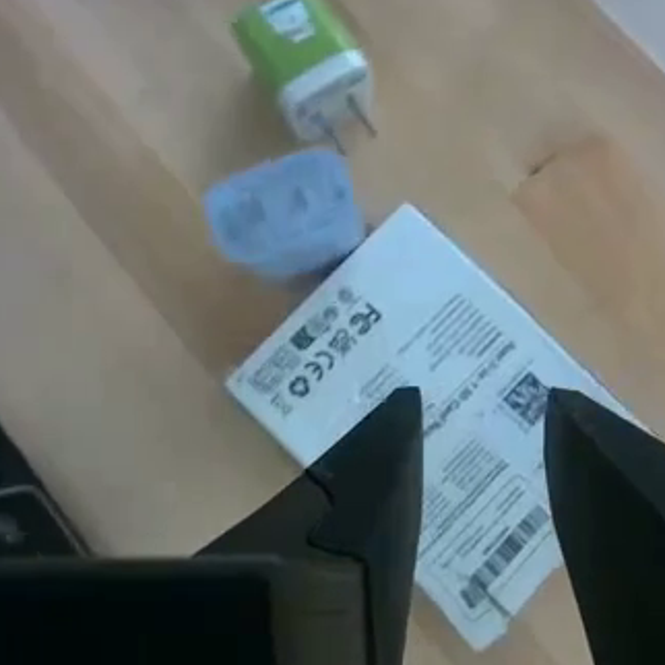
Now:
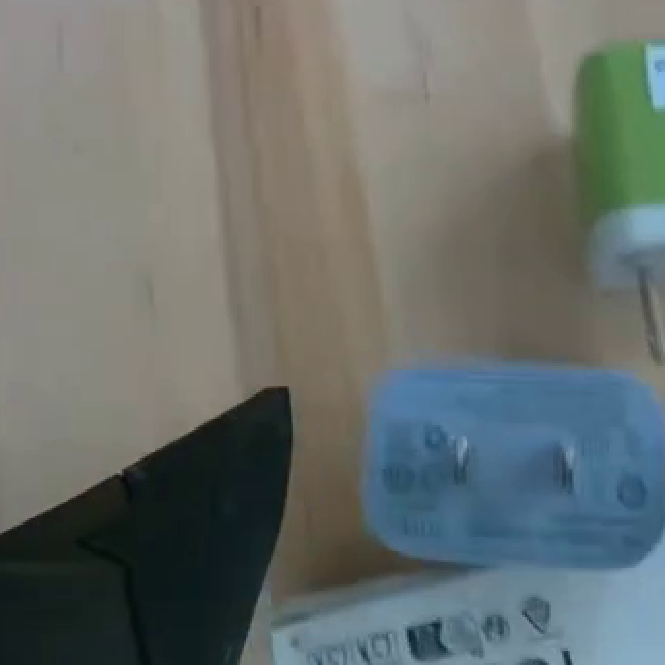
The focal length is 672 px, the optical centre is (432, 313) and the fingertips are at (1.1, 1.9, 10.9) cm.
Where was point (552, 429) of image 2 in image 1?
[289, 181]
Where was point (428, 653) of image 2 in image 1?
[305, 344]
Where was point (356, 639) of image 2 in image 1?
[268, 359]
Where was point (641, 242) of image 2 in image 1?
[300, 98]
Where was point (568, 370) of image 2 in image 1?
[284, 155]
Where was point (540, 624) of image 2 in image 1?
[349, 299]
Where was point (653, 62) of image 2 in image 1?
[265, 12]
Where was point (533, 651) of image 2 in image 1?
[353, 312]
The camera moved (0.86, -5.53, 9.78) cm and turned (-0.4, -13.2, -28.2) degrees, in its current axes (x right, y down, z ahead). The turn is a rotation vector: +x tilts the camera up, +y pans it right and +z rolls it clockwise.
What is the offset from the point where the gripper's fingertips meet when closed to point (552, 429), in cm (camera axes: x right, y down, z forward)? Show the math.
In image 1: (289, 181)
Lens distortion: small
Without the rotation = (289, 181) rotated by (0.4, 13.2, 28.2) degrees = (519, 163)
Disparity in y = 163 − 429 = -266 px
Pixels from centre = 163 − 313 = -150 px
Depth = (focal length × move down − pixels from centre × move ahead) ÷ disparity = (672 × (-5.53) − (-150) × 9.78) ÷ (-266) = (-3716.16 − (-1467)) ÷ (-266) = -2249.16 ÷ (-266) = 8.5 cm
Right of the camera = (x − centre x) × depth ÷ focal length = (552 − 432) × 8.5 ÷ 672 = 1.5 cm
Down from the camera = (y − centre y) × depth ÷ focal length = (429 − 313) × 8.5 ÷ 672 = 1.5 cm
From the fingertips = (right, down, depth) − fingertips = (1.5, 1.5, 8.5) − (1.1, 1.9, 10.9) = (0.4, -0.4, -2.4) cm
If I closed now, would that point be between the fingertips? maybe
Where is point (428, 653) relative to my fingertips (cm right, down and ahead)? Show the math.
In image 1: (305, 344)
Lens distortion: small
Without the rotation = (305, 344) rotated by (0.4, 13.2, 28.2) degrees = (457, 313)
Disparity in y = 313 − 653 = -340 px
Pixels from centre = 313 − 313 = 0 px
Depth = (focal length × move down − pixels from centre × move ahead) ÷ disparity = (672 × (-5.53) − 0 × 9.78) ÷ (-340) = (-3716.16 − 0) ÷ (-340) = -3716.16 ÷ (-340) = 10.9 cm
Right of the camera = (x − centre x) × depth ÷ focal length = (428 − 432) × 10.9 ÷ 672 = -0.1 cm
Down from the camera = (y − centre y) × depth ÷ focal length = (653 − 313) × 10.9 ÷ 672 = 5.5 cm
From the fingertips = (right, down, depth) − fingertips = (-0.1, 5.5, 10.9) − (1.1, 1.9, 10.9) = (-1.2, 3.6, 0.0) cm
If I closed now, would that point be between the fingertips? no
